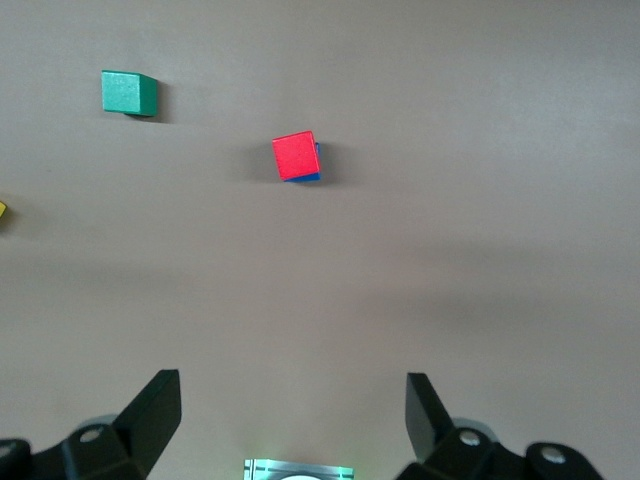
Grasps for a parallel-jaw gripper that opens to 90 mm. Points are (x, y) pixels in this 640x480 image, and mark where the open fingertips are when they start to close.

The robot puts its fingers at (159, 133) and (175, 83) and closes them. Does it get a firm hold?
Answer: No

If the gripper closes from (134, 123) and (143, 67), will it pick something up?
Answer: Yes

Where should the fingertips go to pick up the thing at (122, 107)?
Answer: [[132, 64], [134, 124]]

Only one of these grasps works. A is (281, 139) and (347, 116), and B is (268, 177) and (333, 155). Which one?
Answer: B

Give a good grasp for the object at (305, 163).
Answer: [[270, 161], [325, 148]]

